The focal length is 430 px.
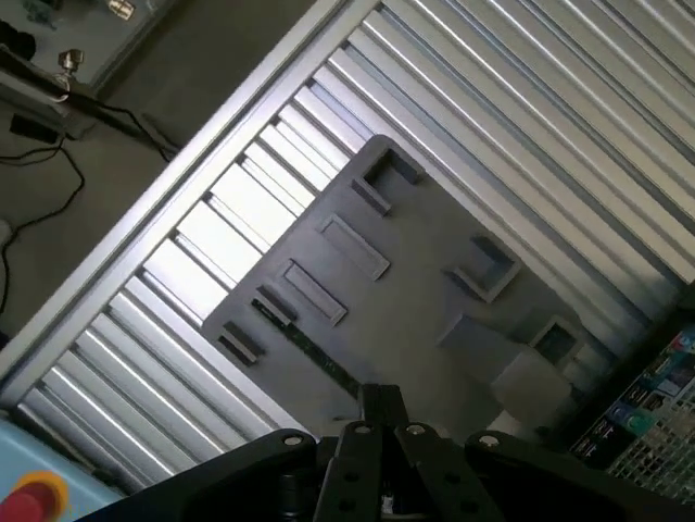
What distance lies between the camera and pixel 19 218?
1221 mm

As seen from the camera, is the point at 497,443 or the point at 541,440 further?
the point at 541,440

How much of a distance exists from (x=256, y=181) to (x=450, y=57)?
0.591ft

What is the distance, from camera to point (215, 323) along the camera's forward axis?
0.329 m

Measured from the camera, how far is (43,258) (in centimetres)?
121.8

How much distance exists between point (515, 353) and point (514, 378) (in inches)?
0.49

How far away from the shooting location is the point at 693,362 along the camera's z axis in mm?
288

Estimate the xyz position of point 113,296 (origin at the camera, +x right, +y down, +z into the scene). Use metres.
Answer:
(-0.185, 0.024, 0.337)

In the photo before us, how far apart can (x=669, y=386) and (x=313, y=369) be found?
0.815 feet

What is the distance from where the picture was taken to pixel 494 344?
23.0 centimetres

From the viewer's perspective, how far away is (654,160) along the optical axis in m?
0.334

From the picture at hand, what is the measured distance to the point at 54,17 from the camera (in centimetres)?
107.4

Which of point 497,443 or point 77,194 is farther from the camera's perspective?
point 77,194

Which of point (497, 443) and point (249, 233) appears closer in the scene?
point (497, 443)

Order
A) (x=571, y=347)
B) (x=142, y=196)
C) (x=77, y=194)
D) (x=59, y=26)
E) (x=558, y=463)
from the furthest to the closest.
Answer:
1. (x=77, y=194)
2. (x=59, y=26)
3. (x=142, y=196)
4. (x=571, y=347)
5. (x=558, y=463)

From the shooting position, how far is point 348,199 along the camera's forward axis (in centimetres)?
32.6

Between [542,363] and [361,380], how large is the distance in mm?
165

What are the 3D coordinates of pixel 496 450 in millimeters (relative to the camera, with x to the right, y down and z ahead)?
(34, 42, 97)

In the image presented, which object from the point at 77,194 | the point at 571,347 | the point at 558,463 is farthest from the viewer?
the point at 77,194

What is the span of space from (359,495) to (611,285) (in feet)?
1.089

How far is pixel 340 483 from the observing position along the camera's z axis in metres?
0.081

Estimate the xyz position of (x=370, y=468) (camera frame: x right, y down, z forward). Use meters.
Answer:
(0.005, 0.042, 0.088)

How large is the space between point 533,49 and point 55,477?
1.558ft
